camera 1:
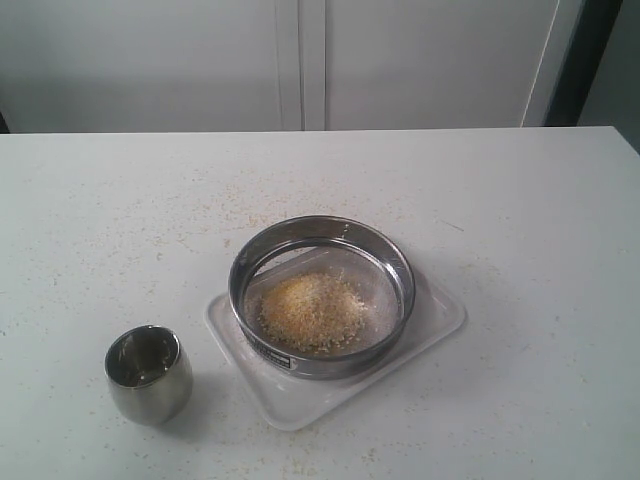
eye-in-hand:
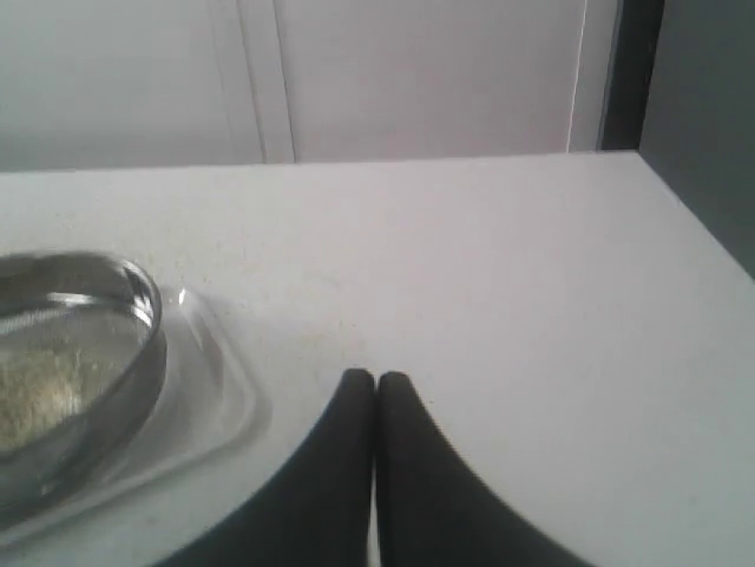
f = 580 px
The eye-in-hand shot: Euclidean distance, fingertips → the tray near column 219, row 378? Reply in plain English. My estimate: 0.303m.
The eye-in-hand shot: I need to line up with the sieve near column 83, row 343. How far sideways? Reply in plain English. Roughly 0.208m to the left.
